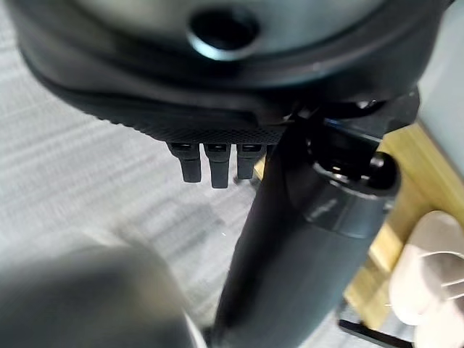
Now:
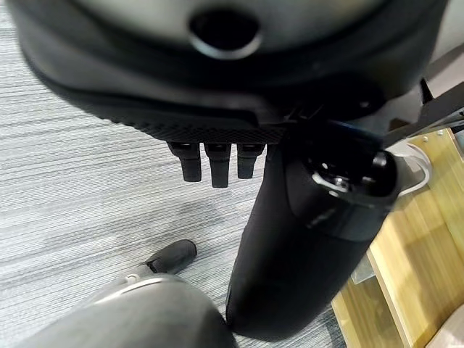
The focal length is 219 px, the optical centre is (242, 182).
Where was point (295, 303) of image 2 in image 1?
on the gripper
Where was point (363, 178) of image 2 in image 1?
on the gripper
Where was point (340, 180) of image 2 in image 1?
on the gripper
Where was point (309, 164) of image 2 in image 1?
on the gripper
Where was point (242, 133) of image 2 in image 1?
on the gripper
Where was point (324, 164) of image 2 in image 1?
on the gripper
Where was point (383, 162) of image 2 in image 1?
on the gripper
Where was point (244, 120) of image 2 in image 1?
on the gripper
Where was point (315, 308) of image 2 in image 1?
on the gripper
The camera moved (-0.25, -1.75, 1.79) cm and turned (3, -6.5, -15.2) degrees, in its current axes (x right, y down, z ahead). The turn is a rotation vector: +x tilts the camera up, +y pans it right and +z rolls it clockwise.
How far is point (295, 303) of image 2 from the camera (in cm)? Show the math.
In image 1: it moves with the camera, so can't triangulate
Depth by eye ≈ 6.7 cm
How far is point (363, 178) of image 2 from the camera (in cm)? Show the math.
In image 1: it moves with the camera, so can't triangulate
Depth by eye ≈ 5.7 cm
